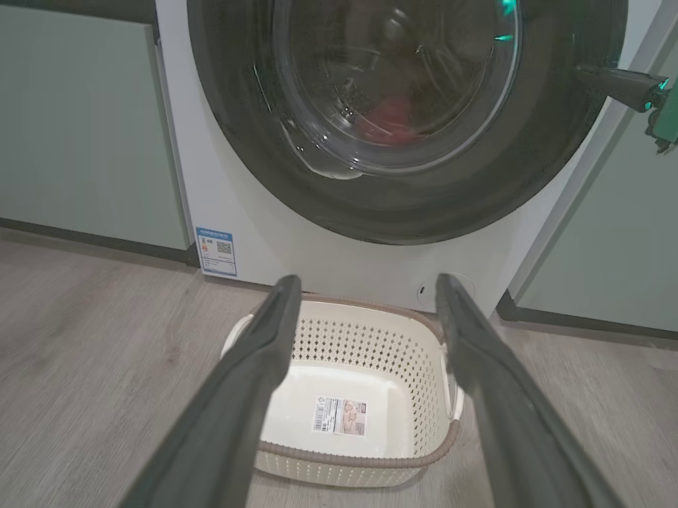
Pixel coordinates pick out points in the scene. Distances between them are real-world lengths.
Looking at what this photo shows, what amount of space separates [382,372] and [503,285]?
0.28 metres

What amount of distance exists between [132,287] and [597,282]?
3.018ft

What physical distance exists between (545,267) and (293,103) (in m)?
0.52

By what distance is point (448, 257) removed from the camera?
2.008 ft

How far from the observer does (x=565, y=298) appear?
0.64 meters

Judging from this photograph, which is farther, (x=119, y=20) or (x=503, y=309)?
(x=503, y=309)

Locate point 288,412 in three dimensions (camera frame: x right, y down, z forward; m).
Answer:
(-0.078, 0.247, 0.557)

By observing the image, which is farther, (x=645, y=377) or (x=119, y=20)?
(x=645, y=377)

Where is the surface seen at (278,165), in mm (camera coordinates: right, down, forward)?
(-89, -133, 527)

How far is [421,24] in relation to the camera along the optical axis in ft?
1.37

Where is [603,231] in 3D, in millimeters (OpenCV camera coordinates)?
(445, -38, 531)

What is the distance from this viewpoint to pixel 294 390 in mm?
586

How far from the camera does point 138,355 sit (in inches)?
24.75

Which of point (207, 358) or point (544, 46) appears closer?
point (544, 46)

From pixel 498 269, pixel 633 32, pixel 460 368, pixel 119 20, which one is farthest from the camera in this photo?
pixel 498 269

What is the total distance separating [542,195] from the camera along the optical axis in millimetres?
506

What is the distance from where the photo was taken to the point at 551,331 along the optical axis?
74.4cm

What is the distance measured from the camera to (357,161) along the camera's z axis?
1.770 feet

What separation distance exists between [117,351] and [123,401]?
10.1 cm

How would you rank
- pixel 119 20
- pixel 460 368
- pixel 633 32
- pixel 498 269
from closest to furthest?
pixel 460 368
pixel 633 32
pixel 119 20
pixel 498 269

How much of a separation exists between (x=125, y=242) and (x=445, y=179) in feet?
2.12

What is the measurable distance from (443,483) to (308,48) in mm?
643

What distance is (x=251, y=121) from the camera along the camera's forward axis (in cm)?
49.3
